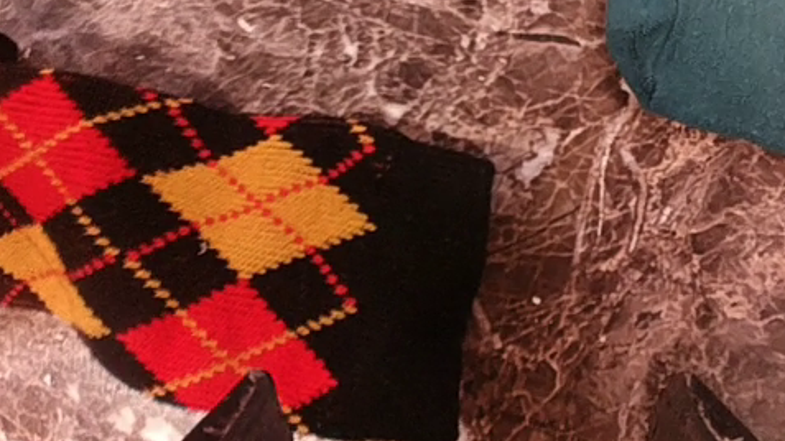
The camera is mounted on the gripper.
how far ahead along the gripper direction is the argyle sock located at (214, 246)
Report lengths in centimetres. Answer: 5.0 cm
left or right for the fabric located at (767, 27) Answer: right
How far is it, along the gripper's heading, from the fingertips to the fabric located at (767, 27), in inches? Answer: 3.5 in
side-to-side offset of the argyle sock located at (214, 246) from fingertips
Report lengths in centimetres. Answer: left by 6.2 cm
